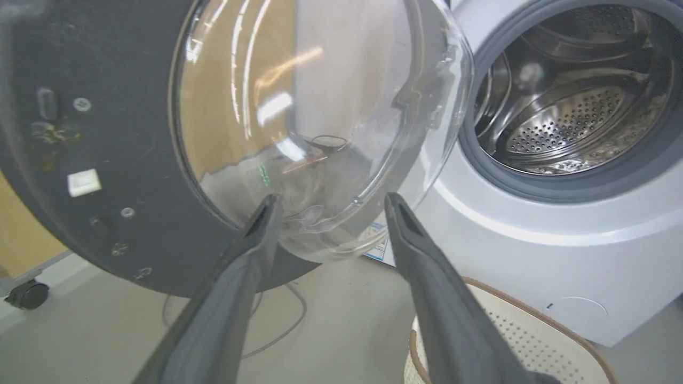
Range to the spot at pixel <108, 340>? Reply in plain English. Roughly 510 millimeters.
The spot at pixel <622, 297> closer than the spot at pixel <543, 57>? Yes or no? yes
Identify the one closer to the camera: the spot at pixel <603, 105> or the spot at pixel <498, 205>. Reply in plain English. The spot at pixel <498, 205> is in front.
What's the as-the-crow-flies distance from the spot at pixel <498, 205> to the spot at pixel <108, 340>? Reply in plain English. approx 837 millimeters
